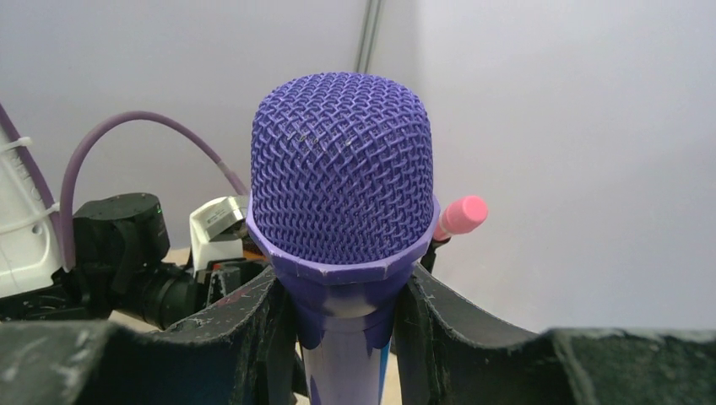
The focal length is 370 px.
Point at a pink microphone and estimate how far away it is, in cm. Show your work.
Pixel: (463, 215)
Edges: (451, 204), (464, 233)
Span in pixels = √((464 - 451)² + (233 - 204)²) = 32 px
Actual span ≈ 4.2 cm
Depth = focal length × actual span / span in pixels = 370 × 4.2 / 32 = 48.6 cm
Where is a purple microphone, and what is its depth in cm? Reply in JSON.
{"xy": [341, 219], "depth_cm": 8.0}
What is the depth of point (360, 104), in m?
0.080
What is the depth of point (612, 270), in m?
0.581
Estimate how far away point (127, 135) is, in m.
0.641
